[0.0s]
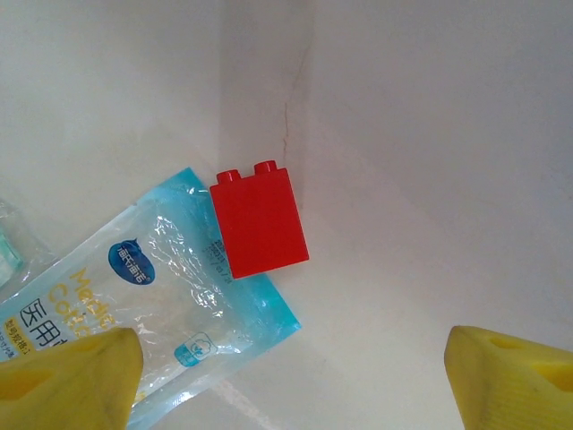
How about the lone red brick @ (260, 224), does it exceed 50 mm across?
No
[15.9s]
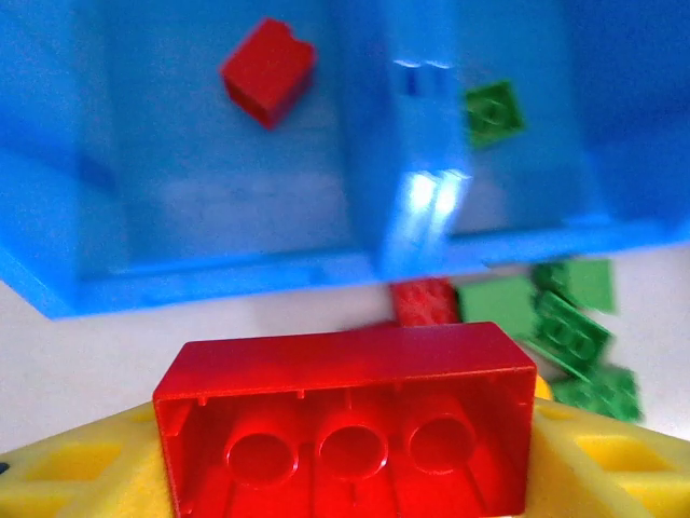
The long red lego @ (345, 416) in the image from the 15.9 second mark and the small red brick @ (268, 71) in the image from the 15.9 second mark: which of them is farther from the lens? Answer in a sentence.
Given the long red lego @ (345, 416) in the image from the 15.9 second mark and the small red brick @ (268, 71) in the image from the 15.9 second mark, the farther one from the lens is the small red brick.
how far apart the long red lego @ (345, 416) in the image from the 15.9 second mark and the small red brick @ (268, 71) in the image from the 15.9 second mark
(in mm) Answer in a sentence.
A straight line from the long red lego @ (345, 416) in the image from the 15.9 second mark to the small red brick @ (268, 71) in the image from the 15.9 second mark would be 189 mm long.
